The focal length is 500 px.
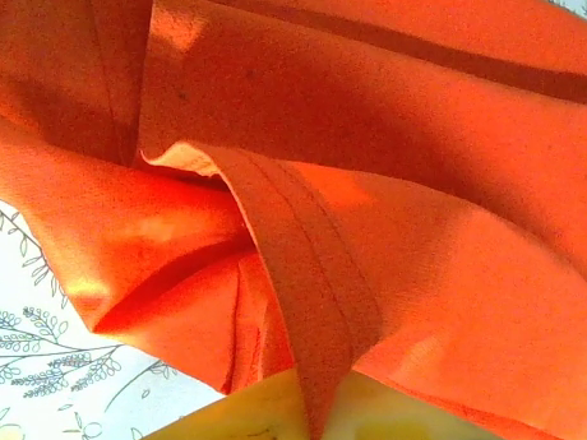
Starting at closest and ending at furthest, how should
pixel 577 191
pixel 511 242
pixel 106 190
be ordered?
pixel 106 190
pixel 511 242
pixel 577 191

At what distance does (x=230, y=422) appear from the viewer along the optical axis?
7.3 centimetres

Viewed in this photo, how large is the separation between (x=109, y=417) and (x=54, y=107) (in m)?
0.123

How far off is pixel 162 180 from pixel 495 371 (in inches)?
6.30

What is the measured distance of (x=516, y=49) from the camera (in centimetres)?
25.0

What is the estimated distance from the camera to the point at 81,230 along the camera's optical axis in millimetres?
161

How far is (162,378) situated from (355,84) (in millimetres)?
146

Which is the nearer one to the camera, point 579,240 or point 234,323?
point 234,323

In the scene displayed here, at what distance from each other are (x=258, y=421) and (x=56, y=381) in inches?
5.97

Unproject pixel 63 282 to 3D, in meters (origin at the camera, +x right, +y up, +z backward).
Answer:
(-0.079, -0.021, -0.173)

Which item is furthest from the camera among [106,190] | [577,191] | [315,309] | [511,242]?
[577,191]

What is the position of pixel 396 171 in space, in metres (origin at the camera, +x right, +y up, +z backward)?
(0.046, 0.021, -0.219)

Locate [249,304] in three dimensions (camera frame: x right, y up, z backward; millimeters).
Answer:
(-16, -31, -183)

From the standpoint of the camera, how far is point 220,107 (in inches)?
7.53

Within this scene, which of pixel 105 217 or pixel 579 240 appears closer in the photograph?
pixel 105 217

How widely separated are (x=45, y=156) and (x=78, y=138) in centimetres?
1.6

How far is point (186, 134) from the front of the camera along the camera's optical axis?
0.184 m

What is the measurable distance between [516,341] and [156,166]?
0.167 meters

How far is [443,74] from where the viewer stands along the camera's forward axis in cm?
21.6

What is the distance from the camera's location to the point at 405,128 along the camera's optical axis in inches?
8.49

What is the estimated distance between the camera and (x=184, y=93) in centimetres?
18.5

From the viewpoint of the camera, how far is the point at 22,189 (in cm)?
15.6
